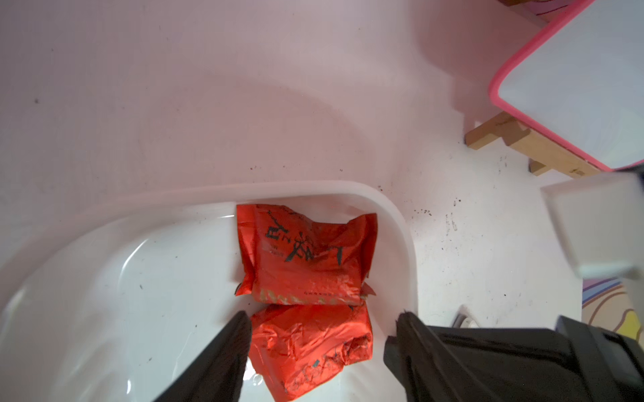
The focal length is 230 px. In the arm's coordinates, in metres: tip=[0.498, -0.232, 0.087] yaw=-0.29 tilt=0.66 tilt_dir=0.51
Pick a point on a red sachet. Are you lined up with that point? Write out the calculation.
Red sachet: at (307, 260)
Where the gripper would land if lowered straight down: (294, 294)
Offset right in the picture ≈ 0.009 m
Offset up in the picture ≈ 0.015 m
Picture right, in the arm's axes = (cos(yaw), sin(yaw)) = (cos(-0.29), sin(-0.29)) = (0.958, -0.286)
Picture up, in the arm's axes = (-sin(yaw), cos(yaw)) = (0.286, 0.958)
Move = offset right × picture right + offset up × picture up = 0.009 × (0.958, -0.286) + 0.015 × (0.286, 0.958) = (0.013, 0.012) m
New position = tip + move = (0.498, -0.232) + (0.013, 0.012) = (0.511, -0.220) m
Length of the move = √(0.013² + 0.012²) = 0.018 m
Lined up (within 0.02 m)? 0.018 < 0.02, so yes
